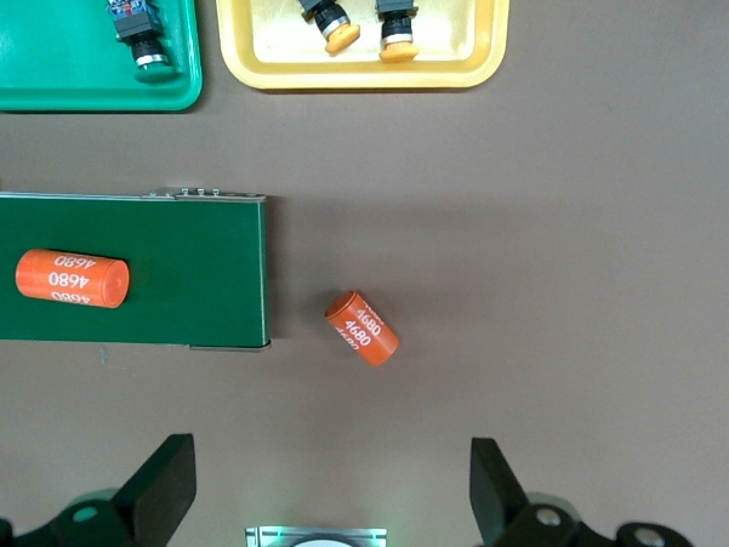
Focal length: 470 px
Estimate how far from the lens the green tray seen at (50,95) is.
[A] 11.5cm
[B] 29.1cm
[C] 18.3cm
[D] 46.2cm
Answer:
D
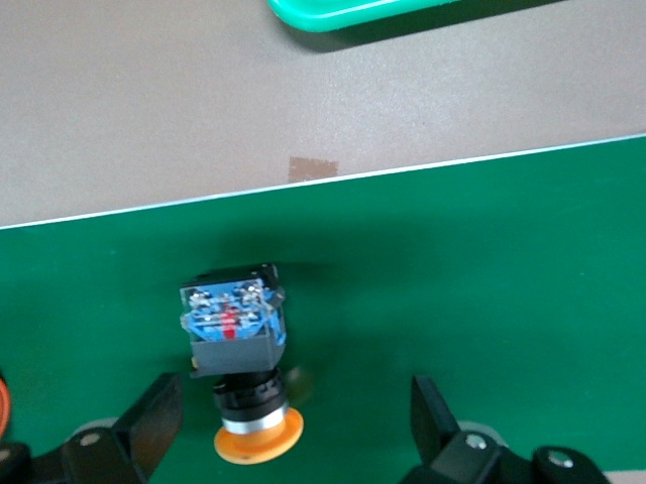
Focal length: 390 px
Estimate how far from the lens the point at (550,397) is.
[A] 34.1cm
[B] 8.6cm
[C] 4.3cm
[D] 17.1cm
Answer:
D
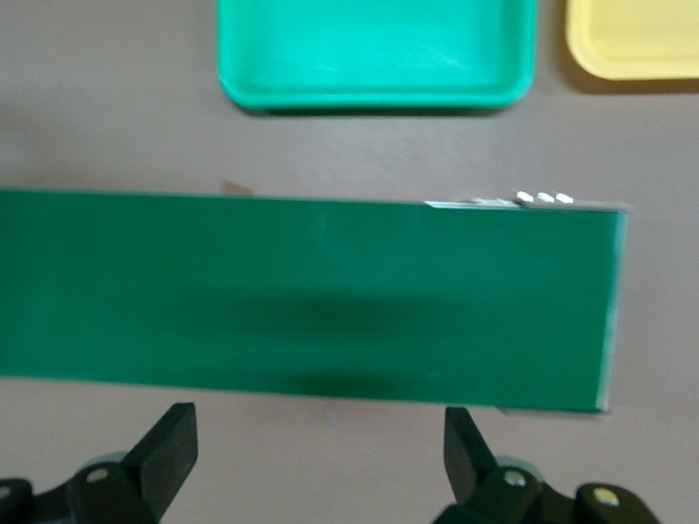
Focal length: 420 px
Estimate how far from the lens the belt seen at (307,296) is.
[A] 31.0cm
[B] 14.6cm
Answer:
A
